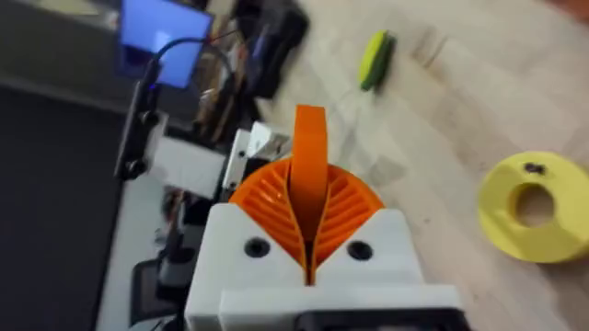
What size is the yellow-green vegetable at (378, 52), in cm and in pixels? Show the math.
Physical size ~ 9.0 cm
Opposite edges: (367, 90), (385, 30)
Size in pixels = sqrt((385 - 367)**2 + (90 - 30)**2) = 63 px
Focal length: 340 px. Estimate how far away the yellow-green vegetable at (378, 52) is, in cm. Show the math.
Depth = focal length * physical size / size in pixels = 340 * 9.0 / 63 = 48.6 cm
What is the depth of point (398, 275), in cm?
11.9
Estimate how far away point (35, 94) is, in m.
3.019
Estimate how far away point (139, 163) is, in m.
0.411
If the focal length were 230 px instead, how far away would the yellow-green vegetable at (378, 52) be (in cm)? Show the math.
Depth = focal length * physical size / size in pixels = 230 * 9.0 / 63 = 32.9 cm
